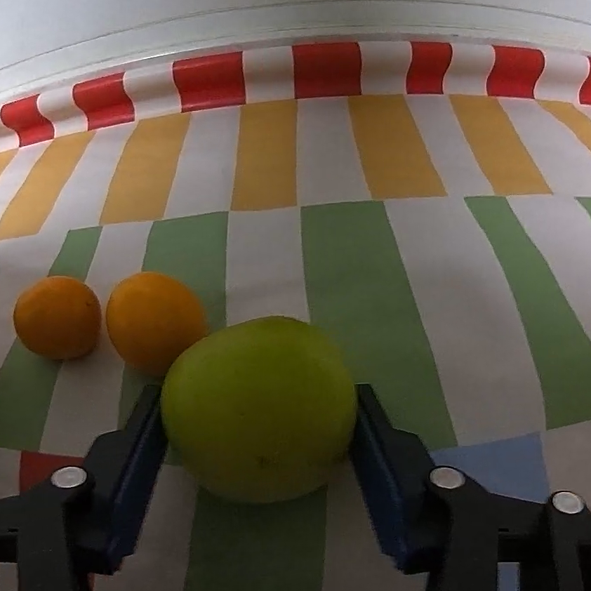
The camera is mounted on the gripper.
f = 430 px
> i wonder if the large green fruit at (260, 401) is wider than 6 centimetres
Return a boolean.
False
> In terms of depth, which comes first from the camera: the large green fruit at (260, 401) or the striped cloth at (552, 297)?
The large green fruit.
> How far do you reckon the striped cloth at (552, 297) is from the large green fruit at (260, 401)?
~13 centimetres.
